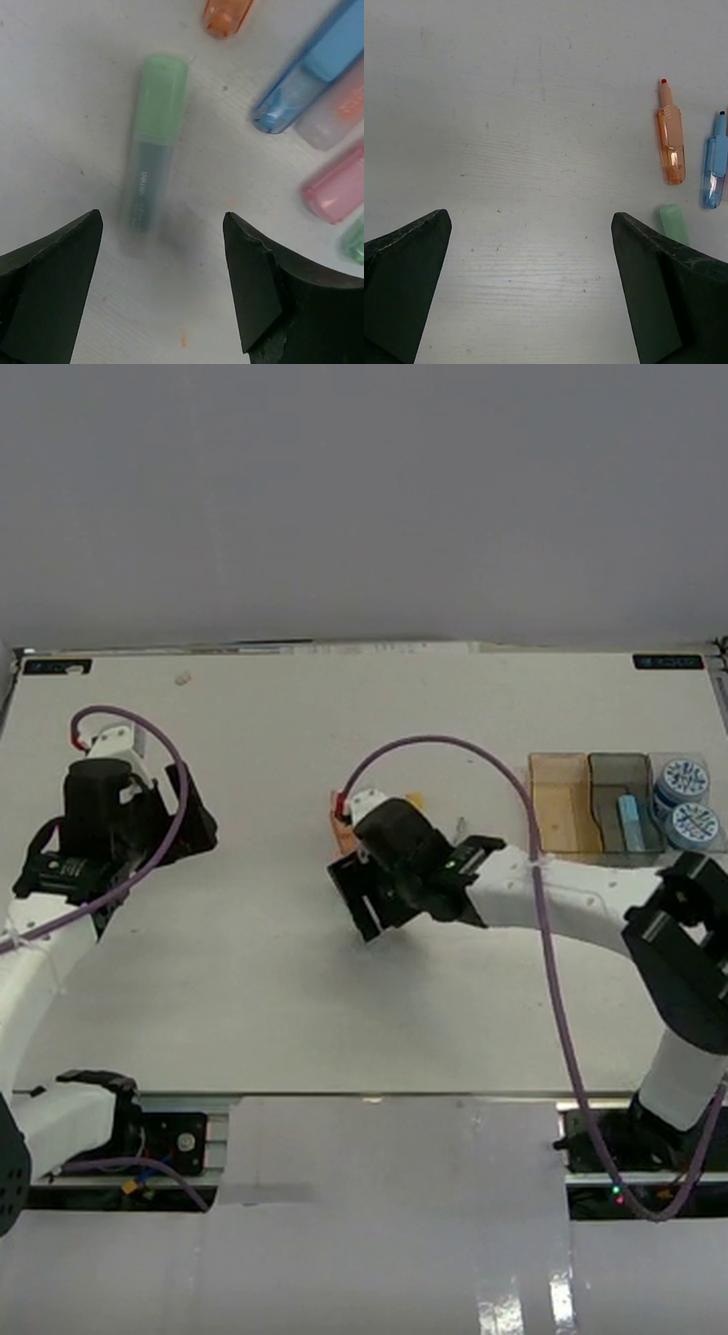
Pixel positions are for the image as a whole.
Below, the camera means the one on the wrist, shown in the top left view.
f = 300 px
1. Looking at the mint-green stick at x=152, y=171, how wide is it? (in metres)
Approximately 0.026 metres.
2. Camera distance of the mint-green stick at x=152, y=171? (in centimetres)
Approximately 16.9 centimetres.
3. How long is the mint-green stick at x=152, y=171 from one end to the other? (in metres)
Approximately 0.108 metres.
